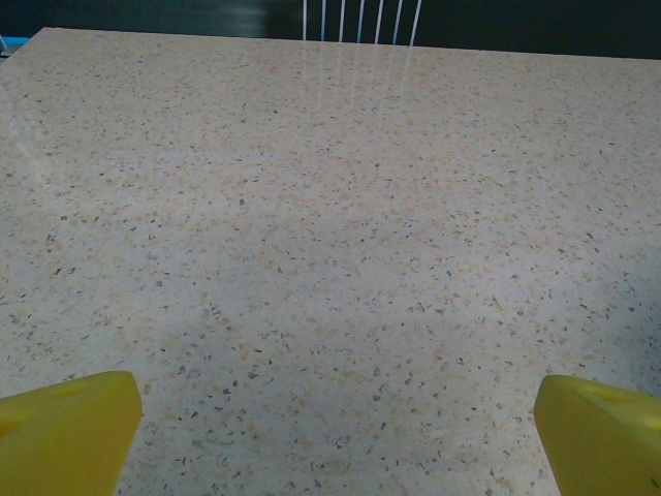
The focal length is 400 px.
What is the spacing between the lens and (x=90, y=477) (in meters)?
0.077

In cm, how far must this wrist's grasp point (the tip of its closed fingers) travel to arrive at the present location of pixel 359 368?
8.6

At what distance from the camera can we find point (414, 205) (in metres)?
0.250

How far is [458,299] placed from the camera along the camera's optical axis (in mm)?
205

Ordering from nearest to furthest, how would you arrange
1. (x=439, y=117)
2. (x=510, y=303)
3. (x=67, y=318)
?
(x=67, y=318)
(x=510, y=303)
(x=439, y=117)

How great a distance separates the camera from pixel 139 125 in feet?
0.952

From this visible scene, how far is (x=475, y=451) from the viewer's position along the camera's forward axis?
156 mm

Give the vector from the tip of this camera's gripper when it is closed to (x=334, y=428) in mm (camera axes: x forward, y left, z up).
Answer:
(66, 0, -38)

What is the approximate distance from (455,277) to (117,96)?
29.0 centimetres

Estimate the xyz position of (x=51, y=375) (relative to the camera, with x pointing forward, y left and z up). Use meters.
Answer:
(0.166, 0.117, -0.053)

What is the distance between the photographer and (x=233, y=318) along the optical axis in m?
0.189

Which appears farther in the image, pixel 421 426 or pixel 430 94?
pixel 430 94

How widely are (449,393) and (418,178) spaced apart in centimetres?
14.6

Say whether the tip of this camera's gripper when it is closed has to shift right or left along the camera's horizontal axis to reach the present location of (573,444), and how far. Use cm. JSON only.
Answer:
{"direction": "right", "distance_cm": 4.8}

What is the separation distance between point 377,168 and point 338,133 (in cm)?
4.8

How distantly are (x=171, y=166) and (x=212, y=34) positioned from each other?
0.218m

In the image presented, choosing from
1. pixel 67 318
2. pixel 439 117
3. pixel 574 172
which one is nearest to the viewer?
pixel 67 318

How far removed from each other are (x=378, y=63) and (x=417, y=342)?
0.293m

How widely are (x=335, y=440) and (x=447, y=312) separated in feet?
0.272

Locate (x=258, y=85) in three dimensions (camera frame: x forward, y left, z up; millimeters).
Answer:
(340, 61, 138)

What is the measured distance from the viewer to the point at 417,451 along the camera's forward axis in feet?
0.509

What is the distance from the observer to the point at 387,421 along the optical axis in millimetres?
162

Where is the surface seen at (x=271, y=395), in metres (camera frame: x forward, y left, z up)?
(0.166, 0.025, -0.061)

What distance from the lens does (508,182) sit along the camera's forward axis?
27.2 cm

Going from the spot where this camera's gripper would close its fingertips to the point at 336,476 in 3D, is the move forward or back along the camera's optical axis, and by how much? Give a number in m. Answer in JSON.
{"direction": "forward", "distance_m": 0.055}

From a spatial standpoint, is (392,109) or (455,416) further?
(392,109)
